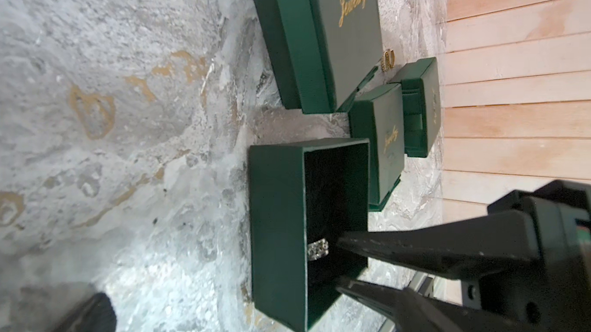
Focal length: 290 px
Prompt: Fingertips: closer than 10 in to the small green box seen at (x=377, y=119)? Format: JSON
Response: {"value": true}

